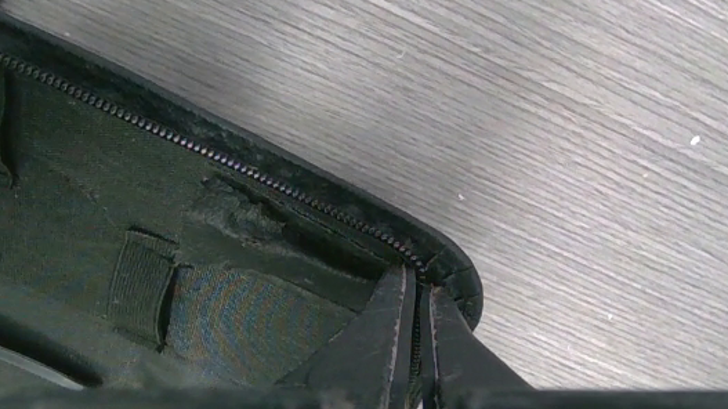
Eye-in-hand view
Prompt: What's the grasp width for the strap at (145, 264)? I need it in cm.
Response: ~1.8 centimetres

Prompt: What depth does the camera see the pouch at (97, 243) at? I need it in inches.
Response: ~7.2 inches

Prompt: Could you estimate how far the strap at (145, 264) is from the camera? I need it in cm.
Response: ~18.3 centimetres

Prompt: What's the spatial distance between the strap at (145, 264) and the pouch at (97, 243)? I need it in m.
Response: ~0.016 metres

